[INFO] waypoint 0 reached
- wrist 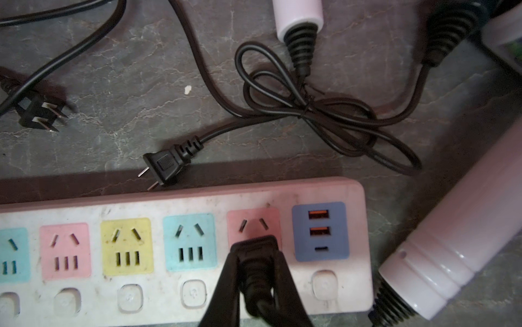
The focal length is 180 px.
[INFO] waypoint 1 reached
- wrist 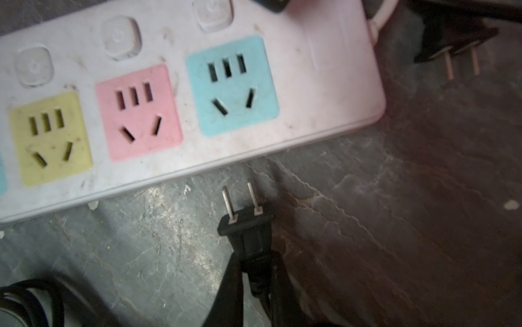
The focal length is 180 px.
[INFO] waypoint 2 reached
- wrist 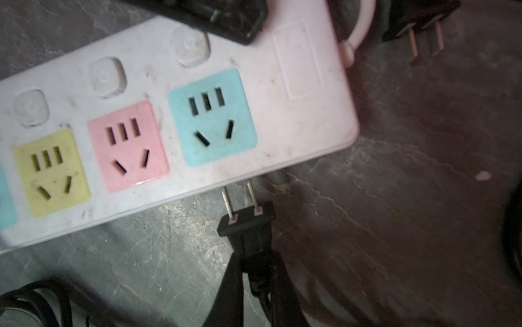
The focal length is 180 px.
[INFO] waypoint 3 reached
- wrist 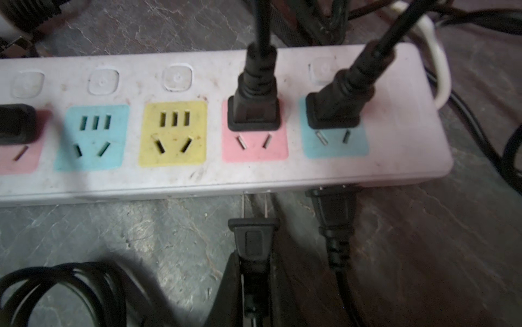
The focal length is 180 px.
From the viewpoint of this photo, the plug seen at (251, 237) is 3.3 inches away.
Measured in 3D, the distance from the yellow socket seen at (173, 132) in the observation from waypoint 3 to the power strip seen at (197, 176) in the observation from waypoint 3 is 1.0 inches.
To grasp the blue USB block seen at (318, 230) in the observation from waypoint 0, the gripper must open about 1.4 inches.
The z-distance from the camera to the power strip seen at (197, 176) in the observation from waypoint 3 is 3.6 inches.
